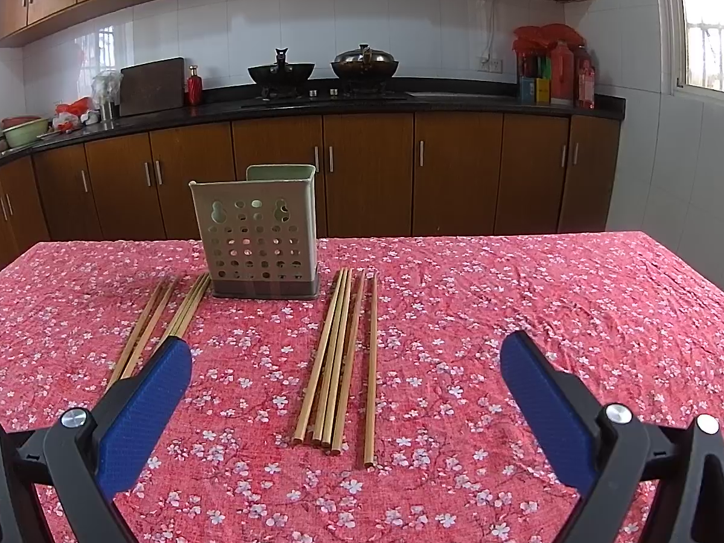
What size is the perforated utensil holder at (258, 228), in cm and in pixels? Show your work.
Real size ≈ 15.4 cm
Edge pixels: (252, 165), (257, 297)
Apparent size = √((257 - 252)² + (297 - 165)²) = 132 px
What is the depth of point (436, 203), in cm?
162.7
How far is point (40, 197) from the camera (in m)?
1.455
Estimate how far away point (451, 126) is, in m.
1.493
